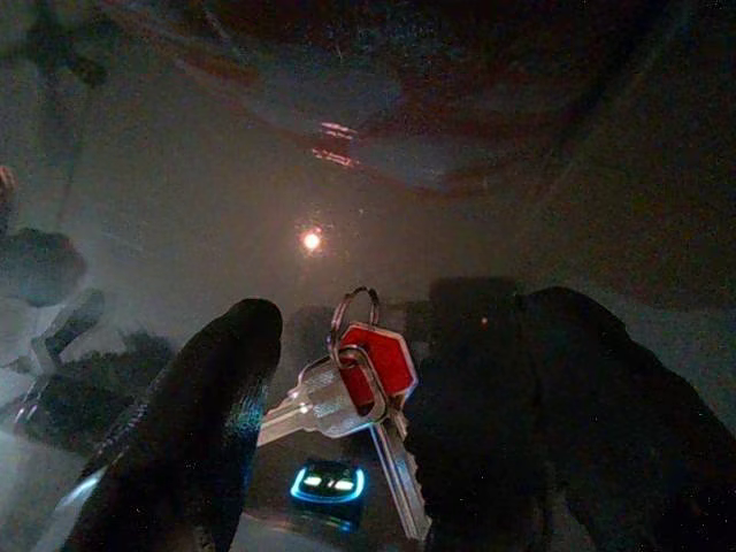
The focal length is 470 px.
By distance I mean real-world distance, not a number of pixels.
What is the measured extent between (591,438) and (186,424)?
0.194 ft

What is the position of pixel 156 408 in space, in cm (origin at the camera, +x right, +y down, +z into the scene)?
(-2.9, 1.9, 6.3)

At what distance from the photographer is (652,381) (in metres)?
0.068

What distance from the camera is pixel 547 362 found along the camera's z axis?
8.6 cm

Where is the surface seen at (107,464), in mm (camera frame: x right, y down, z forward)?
(-32, 24, 58)

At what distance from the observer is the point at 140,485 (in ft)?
0.183

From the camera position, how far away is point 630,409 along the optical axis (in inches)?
2.64

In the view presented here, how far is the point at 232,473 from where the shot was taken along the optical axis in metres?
0.071

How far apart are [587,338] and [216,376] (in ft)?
0.201

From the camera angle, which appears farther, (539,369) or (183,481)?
(539,369)

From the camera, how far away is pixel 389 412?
12.7 cm

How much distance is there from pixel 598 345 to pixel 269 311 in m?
0.063

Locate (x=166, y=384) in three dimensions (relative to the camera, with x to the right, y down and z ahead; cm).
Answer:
(-3.0, 1.7, 6.8)

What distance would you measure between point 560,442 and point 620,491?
0.014m

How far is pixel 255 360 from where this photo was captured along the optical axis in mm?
86

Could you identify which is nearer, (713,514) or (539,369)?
(713,514)

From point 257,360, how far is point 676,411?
0.221 ft

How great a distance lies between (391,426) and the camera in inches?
4.93

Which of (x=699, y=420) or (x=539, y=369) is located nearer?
(x=699, y=420)

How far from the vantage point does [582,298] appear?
0.296 feet

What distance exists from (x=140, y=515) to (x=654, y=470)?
0.213ft
